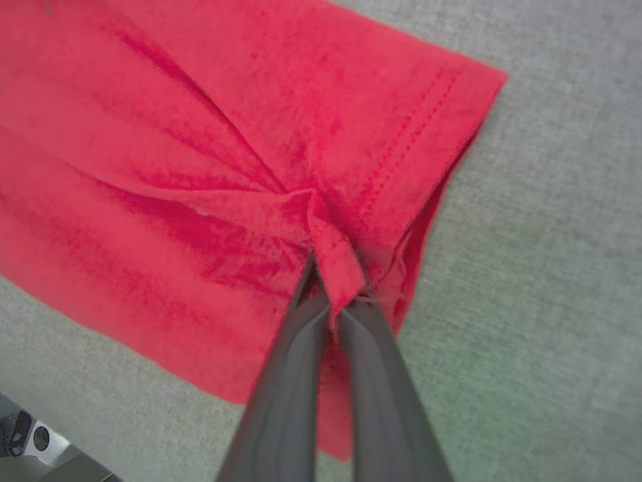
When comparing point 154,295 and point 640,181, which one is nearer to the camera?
point 640,181

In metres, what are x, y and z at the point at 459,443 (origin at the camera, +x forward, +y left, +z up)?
(0.100, -0.043, -0.064)

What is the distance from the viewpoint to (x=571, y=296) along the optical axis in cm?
9.4

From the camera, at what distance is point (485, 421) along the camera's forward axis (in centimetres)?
9.8

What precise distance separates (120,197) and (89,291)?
3.8 cm

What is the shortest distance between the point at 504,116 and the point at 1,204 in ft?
0.637

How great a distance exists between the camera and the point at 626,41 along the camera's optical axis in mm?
93

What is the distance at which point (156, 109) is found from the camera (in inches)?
4.69

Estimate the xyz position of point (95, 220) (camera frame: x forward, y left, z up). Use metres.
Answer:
(0.125, 0.086, 0.008)

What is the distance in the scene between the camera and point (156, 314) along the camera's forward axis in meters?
0.120

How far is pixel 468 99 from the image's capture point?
0.097 m

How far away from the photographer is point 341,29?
10.5cm

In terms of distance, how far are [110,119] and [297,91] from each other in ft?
0.237

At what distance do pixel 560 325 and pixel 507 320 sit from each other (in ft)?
0.049

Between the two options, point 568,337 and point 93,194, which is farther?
point 93,194

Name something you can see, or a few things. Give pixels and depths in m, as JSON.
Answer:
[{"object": "hem", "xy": [426, 134], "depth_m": 0.098}]

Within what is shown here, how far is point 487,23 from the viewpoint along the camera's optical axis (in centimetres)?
10.0
